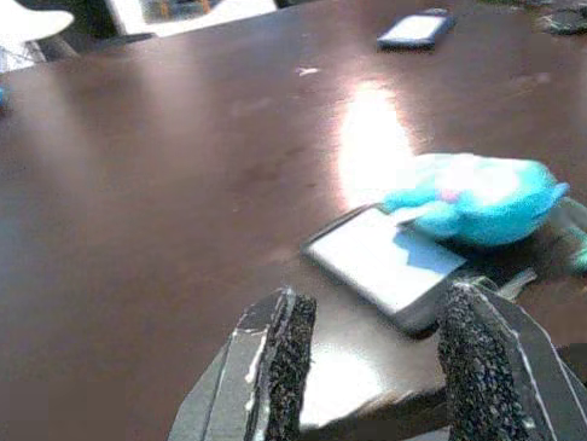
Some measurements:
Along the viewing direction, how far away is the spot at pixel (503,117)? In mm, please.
411 mm

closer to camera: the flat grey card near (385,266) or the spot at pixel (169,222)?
the flat grey card near (385,266)

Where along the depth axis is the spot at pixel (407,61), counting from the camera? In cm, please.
57 cm

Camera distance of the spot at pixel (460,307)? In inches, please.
4 in

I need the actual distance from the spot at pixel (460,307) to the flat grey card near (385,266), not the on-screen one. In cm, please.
18 cm

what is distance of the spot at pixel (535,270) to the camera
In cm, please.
25 cm

